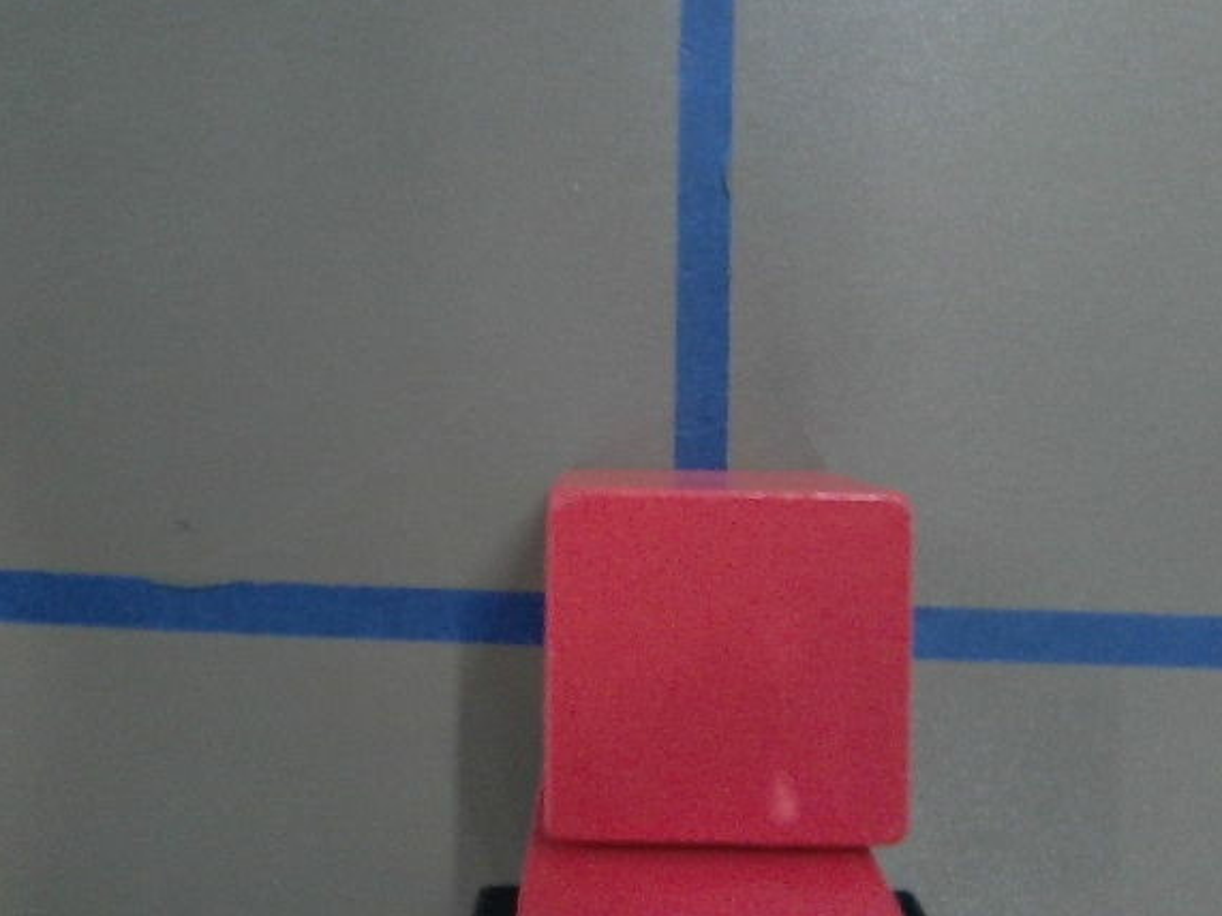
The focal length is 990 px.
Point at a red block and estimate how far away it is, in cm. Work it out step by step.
Location: (698, 882)
Opposite edges: (525, 876), (882, 876)
Apparent span = 882 - 525 = 357 px
Physical span: about 5.1 cm
Depth = focal length * physical span / apparent span = 990 * 5.1 / 357 = 14.1 cm
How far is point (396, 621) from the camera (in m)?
0.19
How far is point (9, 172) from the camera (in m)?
0.19
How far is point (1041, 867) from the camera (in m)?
0.19
